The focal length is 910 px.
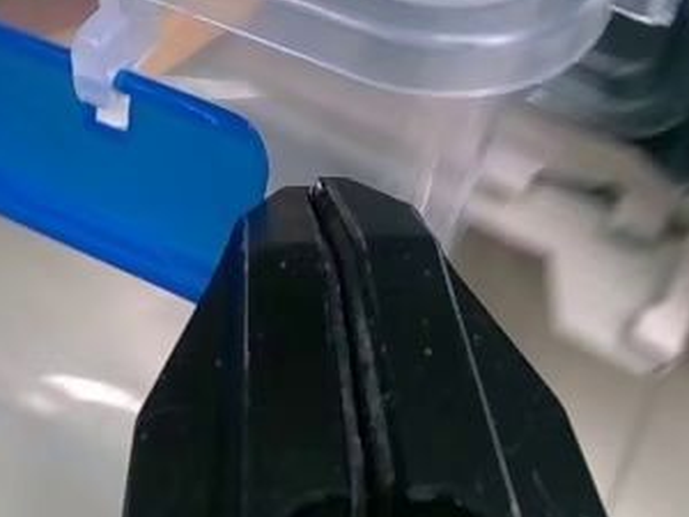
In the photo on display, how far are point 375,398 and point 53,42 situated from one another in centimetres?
7.6

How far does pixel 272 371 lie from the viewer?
6.6 cm

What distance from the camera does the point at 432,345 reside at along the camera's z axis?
6.9cm

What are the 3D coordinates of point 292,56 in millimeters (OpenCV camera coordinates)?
(-6, -24, 107)

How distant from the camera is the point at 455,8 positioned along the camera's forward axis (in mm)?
95

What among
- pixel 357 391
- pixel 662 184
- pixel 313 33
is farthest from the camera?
pixel 662 184

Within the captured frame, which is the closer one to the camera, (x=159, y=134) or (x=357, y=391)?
(x=357, y=391)

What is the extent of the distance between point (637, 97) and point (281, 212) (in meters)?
0.114

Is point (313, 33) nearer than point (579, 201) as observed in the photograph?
Yes

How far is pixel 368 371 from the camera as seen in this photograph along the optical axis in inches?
2.65

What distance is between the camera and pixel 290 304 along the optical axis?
7.1 centimetres

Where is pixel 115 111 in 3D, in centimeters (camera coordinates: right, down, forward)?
(-2.9, -1.9, 11.3)

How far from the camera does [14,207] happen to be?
4.93 inches

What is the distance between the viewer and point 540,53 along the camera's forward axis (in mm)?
102

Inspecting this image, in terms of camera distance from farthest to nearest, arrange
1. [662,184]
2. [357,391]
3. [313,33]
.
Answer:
[662,184] > [313,33] > [357,391]

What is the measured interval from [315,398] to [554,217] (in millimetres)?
105

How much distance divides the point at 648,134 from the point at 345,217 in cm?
11.0

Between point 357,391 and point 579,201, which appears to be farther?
point 579,201

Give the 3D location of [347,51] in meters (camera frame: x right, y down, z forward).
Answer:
(0.000, -0.023, 0.099)

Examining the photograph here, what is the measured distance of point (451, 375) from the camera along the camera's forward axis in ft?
0.222

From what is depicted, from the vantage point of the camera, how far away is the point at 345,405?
0.214ft
